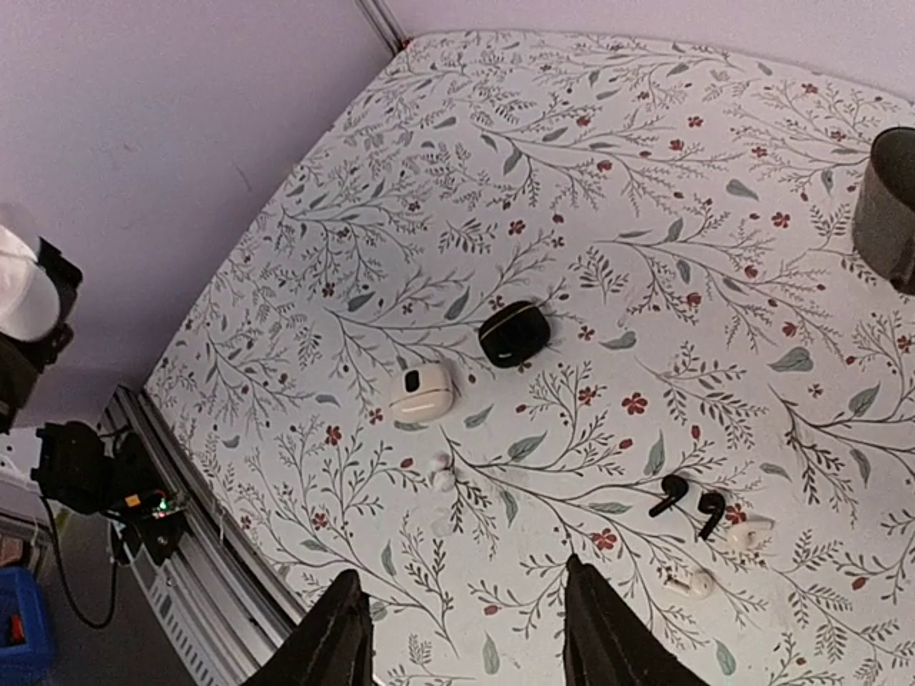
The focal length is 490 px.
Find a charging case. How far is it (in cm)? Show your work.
Position in the image: (421, 389)
Opposite edges: (421, 366), (421, 420)
Span in the image = 420 - 366 = 54 px
Real span ≈ 4.3 cm
Depth = focal length × real span / span in the image = 490 × 4.3 / 54 = 39.0 cm
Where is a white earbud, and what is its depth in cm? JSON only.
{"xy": [745, 536], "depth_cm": 24.5}
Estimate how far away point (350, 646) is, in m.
0.08
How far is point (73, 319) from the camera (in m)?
0.54
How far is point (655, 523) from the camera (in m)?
0.28
